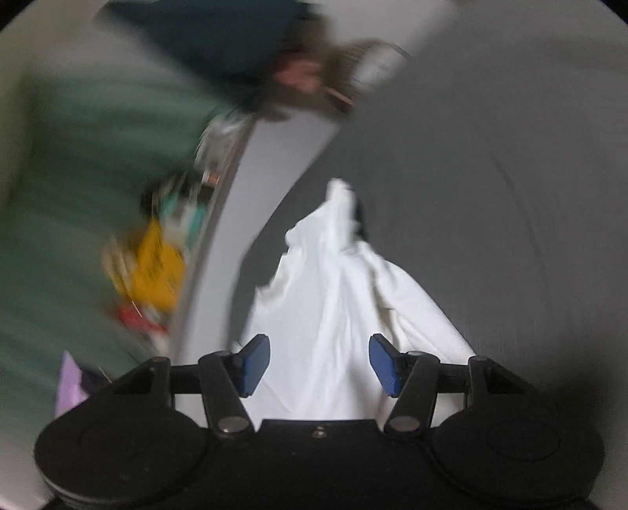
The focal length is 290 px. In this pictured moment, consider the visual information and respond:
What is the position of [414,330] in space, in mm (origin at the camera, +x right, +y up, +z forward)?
(69, -40, 205)

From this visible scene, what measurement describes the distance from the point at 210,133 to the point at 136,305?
2.673 ft

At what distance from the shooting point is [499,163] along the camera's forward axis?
6.93 inches

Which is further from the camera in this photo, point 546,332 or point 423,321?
point 423,321

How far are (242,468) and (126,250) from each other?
1.324 meters

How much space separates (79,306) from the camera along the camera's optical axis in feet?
3.498

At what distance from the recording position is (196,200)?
1212mm

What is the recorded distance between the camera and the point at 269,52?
918mm

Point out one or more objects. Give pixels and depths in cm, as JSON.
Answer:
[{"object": "sheet", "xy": [490, 195], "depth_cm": 17.8}]

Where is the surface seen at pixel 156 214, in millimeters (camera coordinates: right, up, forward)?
(-813, 307, 1285)

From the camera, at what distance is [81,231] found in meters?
1.168

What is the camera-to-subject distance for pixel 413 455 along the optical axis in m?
0.048

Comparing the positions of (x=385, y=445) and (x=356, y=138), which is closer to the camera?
(x=385, y=445)

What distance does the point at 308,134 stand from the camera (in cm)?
136.4

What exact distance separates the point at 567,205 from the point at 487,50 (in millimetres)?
215

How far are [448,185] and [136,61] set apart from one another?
4.905 ft

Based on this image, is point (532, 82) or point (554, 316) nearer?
point (554, 316)

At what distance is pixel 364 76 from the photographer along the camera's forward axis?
116.8 cm
